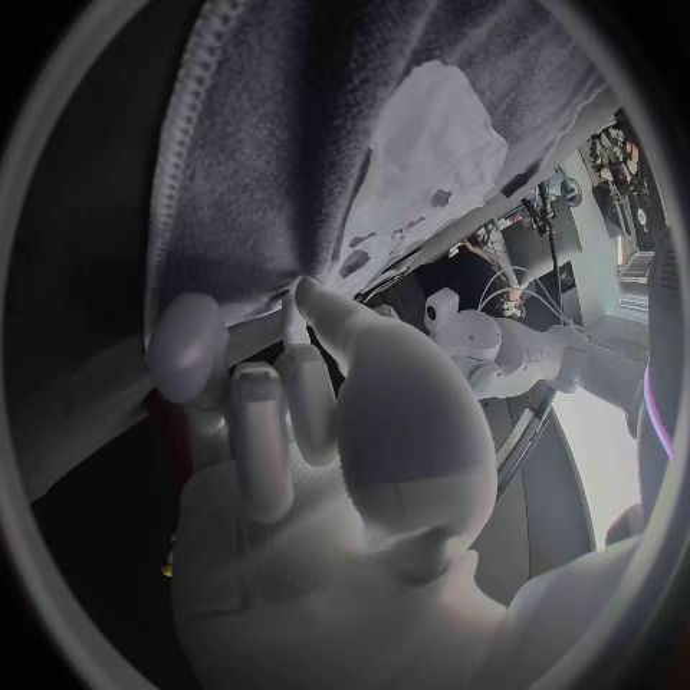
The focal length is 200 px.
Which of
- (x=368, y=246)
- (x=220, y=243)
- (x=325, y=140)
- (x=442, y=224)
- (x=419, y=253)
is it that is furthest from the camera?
(x=419, y=253)

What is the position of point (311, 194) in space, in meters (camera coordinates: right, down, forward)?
(-0.011, -0.046, 0.066)

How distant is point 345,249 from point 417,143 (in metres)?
0.08

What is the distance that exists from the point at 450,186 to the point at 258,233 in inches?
5.69

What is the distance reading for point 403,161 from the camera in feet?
0.24

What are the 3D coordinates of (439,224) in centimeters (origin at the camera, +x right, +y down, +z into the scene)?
(13.0, -12.4, 21.5)

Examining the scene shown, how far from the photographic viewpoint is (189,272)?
0.07 m

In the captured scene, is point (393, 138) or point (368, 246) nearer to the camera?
point (393, 138)

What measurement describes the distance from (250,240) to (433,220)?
0.649 ft

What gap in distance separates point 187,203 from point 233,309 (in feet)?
0.29

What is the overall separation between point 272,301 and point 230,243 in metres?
0.09

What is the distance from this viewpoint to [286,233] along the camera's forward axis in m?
0.09

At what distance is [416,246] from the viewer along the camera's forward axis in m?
0.28

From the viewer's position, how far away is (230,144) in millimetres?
35

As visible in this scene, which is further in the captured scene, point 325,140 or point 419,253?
point 419,253

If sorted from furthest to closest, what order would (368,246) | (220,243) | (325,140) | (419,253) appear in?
(419,253) > (368,246) > (220,243) > (325,140)

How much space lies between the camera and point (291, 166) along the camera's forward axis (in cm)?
5.1

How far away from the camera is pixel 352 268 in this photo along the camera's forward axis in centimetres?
20.0

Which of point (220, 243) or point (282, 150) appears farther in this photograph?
point (220, 243)

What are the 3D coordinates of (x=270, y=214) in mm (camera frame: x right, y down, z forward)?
(-27, -41, 68)

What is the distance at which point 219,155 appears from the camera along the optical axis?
3.5 centimetres

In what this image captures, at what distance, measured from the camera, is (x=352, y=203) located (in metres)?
0.09

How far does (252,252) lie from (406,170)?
8.5 centimetres
